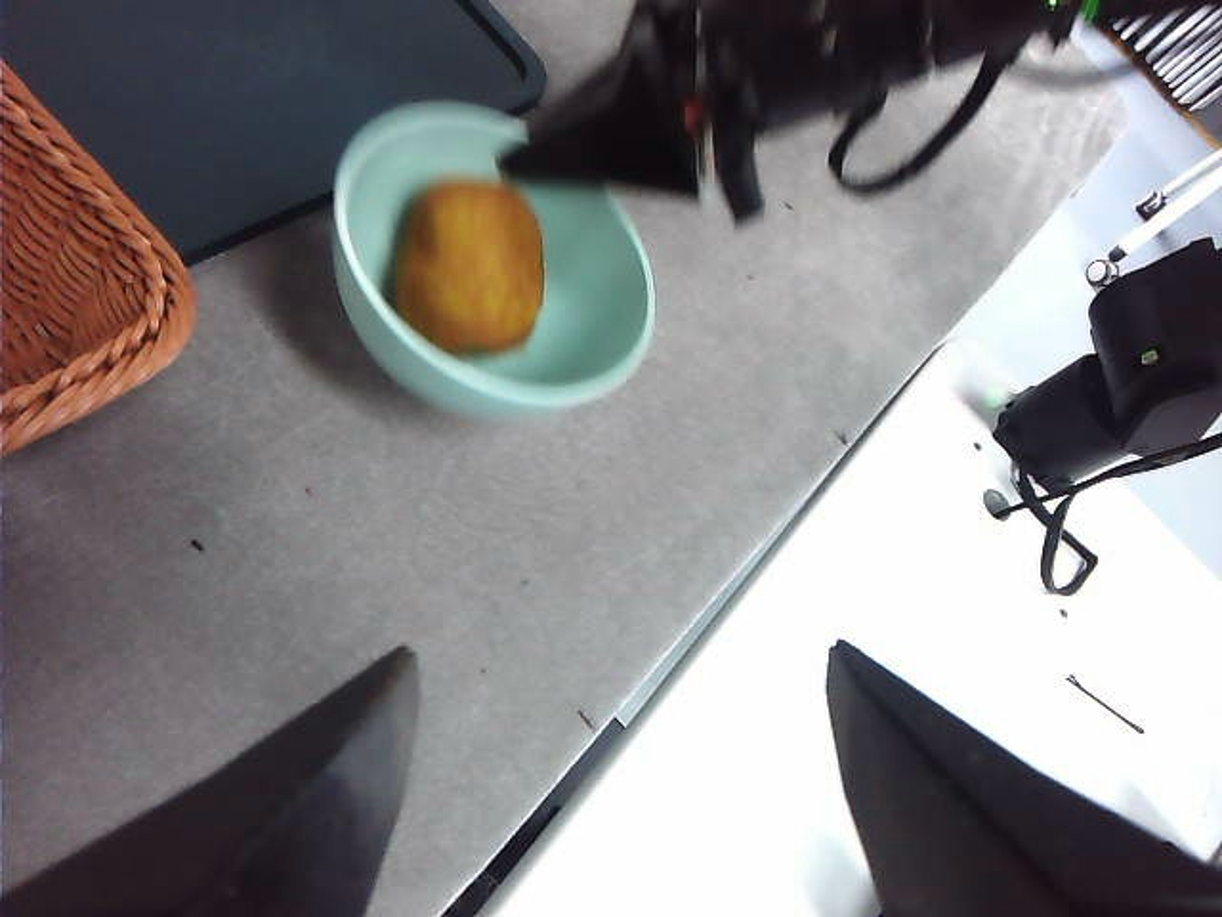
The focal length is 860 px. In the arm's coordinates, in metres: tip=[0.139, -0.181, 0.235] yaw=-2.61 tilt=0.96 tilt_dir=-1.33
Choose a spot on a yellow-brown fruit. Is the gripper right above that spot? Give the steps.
Yellow-brown fruit: pixel (468, 266)
Where the gripper would land: (387, 856)
Error right in the image ≈ -0.007 m (measured in the arm's xy plane; from this camera angle, the point appears right of the landing spot)
Error up in the image ≈ 0.206 m
Image right, in the arm's axes = (cos(yaw), sin(yaw)) = (cos(-2.61), sin(-2.61)) = (-0.862, -0.507)
Image up, in the arm's axes = (-sin(yaw), cos(yaw)) = (0.507, -0.862)
Move = error right × image right + error up × image up = -0.007 × (-0.862, -0.507) + 0.206 × (0.507, -0.862) = (0.110, -0.174) m
New position = tip + move = (0.139, -0.181) + (0.110, -0.174) = (0.249, -0.355) m
Length of the move = √(0.110² + (-0.174)²) = 0.206 m
Lined up (within 0.02 m)? 0.206 ≥ 0.02, so no
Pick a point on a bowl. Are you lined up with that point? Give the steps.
Bowl: pixel (590, 304)
Where the gripper would land: (387, 856)
Error right in the image ≈ 0.054 m
Error up in the image ≈ 0.227 m
Image right, in the arm's axes = (cos(yaw), sin(yaw)) = (cos(-2.61), sin(-2.61)) = (-0.862, -0.507)
Image up, in the arm's axes = (-sin(yaw), cos(yaw)) = (0.507, -0.862)
Move = error right × image right + error up × image up = 0.054 × (-0.862, -0.507) + 0.227 × (0.507, -0.862) = (0.069, -0.223) m
New position = tip + move = (0.139, -0.181) + (0.069, -0.223) = (0.208, -0.404) m
Length of the move = √(0.069² + (-0.223)²) = 0.233 m
Lined up (within 0.02 m)? 0.233 ≥ 0.02, so no
